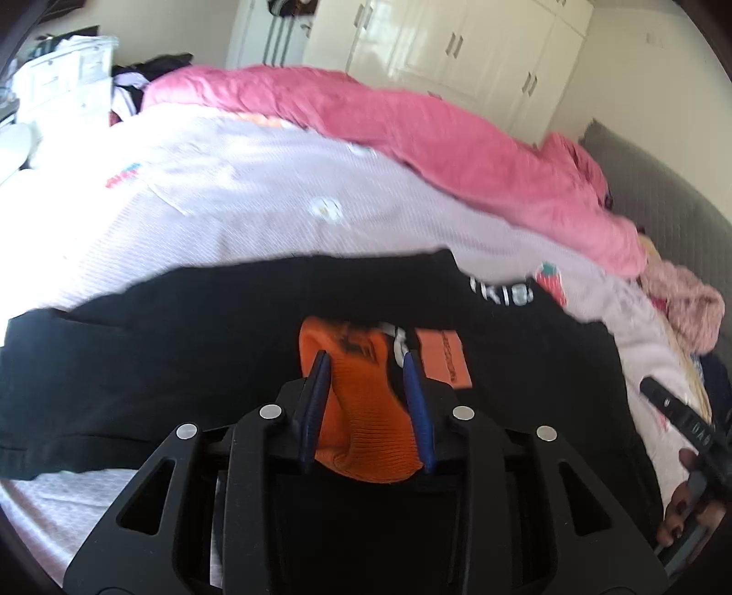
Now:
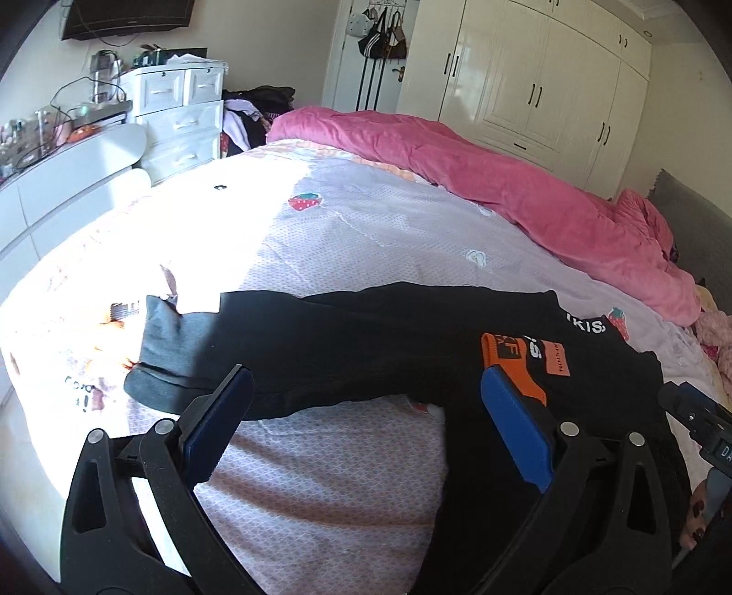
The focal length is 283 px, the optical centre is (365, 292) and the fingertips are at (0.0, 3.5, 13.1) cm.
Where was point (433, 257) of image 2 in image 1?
[254, 218]
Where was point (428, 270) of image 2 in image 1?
[239, 239]
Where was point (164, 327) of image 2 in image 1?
out of view
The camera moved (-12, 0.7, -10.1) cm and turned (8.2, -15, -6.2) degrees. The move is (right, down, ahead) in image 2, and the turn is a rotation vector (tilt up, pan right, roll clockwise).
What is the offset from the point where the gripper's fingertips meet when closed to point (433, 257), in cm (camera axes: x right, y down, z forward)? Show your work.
Match in image 1: (254, 218)
Lens distortion: too large to triangulate
Depth ≈ 36.6 cm
Right of the camera ≈ 9.0 cm
Down from the camera ≈ -4.6 cm
From the fingertips = (right, down, depth) - fingertips = (9.0, -4.6, 36.6) - (0.0, 3.5, 13.1) = (9.0, -8.1, 23.5) cm
Is that point where the fingertips would close? no
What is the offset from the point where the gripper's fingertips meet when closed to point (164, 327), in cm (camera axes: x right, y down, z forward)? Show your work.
Match in image 1: out of view, so can't triangulate
Depth ≈ 18.6 cm
Right of the camera ≈ -16.3 cm
Down from the camera ≈ 2.9 cm
From the fingertips = (right, down, depth) - fingertips = (-16.3, 2.9, 18.6) - (0.0, 3.5, 13.1) = (-16.3, -0.6, 5.5) cm
Is that point where the fingertips would close? no
